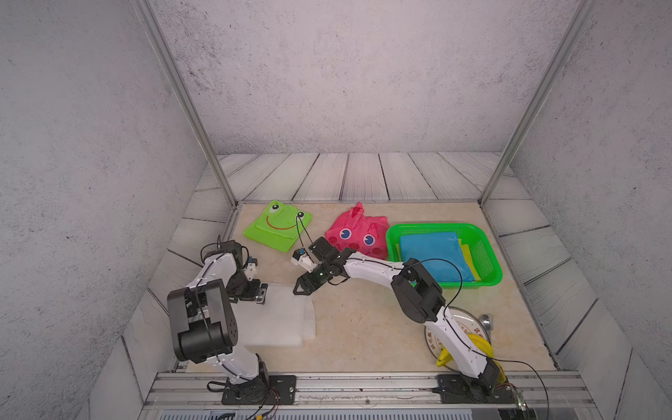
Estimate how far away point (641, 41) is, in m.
0.598
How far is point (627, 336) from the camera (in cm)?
64.3
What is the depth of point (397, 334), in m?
0.850
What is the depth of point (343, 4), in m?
0.720
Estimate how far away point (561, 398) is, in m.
0.727
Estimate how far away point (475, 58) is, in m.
0.823
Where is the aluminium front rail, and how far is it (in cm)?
(321, 395), 73.9 cm
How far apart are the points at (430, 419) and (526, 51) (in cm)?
110.1
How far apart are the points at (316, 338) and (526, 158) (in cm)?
99.0
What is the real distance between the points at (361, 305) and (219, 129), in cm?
83.0
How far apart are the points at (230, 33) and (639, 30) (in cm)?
102.3
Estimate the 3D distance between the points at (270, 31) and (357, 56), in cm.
26.4
